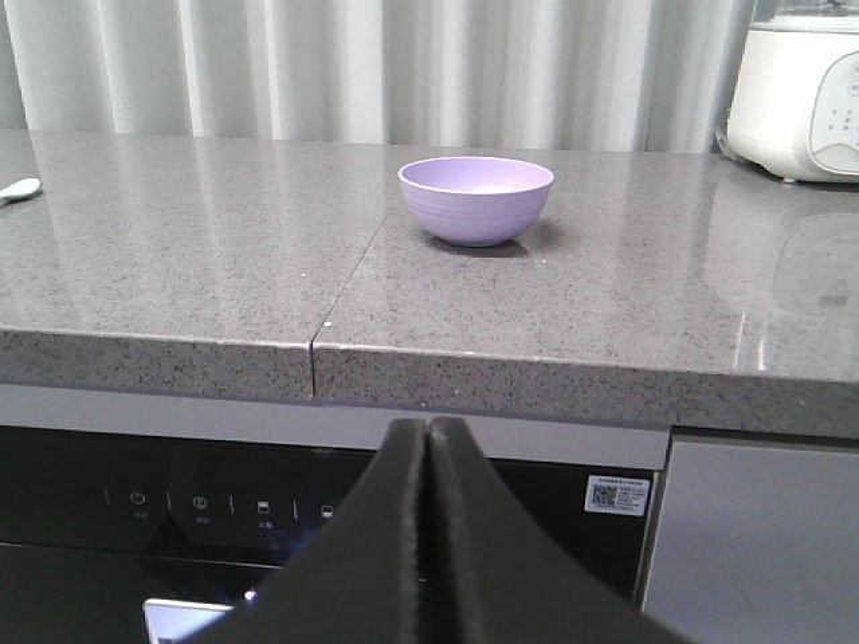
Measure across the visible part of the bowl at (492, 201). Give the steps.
Physical size ≈ 11.5 cm
Endpoints: (406, 201), (545, 201)
Size in the image = 545 - 406 = 139 px
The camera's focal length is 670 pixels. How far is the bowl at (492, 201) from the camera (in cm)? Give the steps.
Depth = focal length · physical size / size in the image = 670 · 11.5 / 139 = 55.4 cm
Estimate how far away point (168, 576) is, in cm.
52.4
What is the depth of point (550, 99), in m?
0.957
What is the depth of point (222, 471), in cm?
47.7
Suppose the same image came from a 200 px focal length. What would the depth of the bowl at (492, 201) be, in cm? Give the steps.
Depth = focal length · physical size / size in the image = 200 · 11.5 / 139 = 16.5 cm
